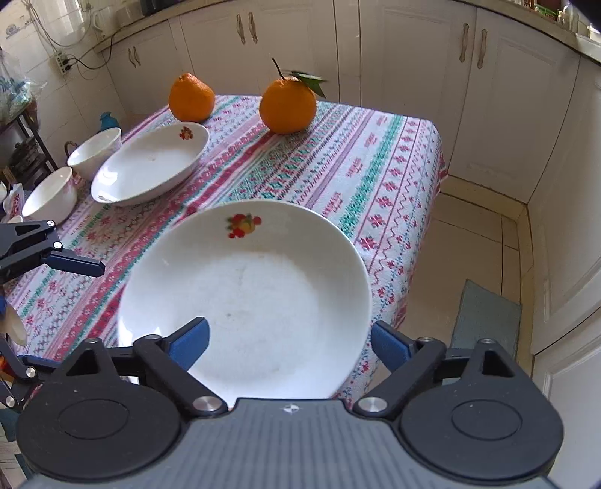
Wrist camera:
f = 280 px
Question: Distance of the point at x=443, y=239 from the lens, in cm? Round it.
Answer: about 90 cm

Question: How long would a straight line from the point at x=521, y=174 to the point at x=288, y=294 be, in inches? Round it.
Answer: about 42 in

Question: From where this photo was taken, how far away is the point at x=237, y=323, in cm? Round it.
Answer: about 20 cm

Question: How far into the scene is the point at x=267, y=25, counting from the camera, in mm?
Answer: about 792 mm

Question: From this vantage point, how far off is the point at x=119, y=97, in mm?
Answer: about 1470 mm

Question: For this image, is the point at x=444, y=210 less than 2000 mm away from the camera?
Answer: yes

